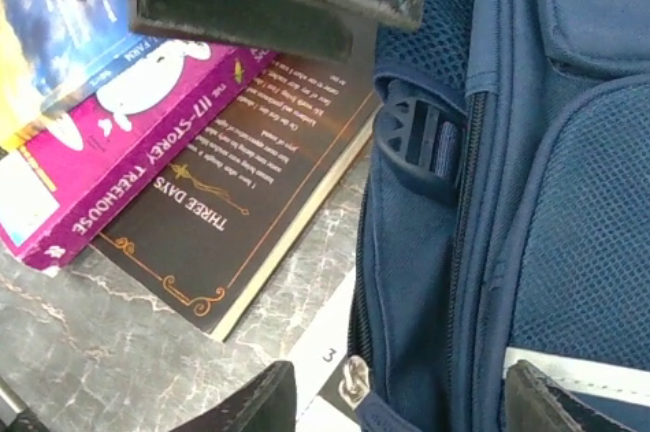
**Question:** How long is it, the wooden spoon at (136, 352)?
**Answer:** This photo doesn't show any wooden spoon.

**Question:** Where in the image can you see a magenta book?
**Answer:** (125, 146)

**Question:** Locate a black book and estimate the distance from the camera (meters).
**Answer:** (241, 181), 0.293 metres

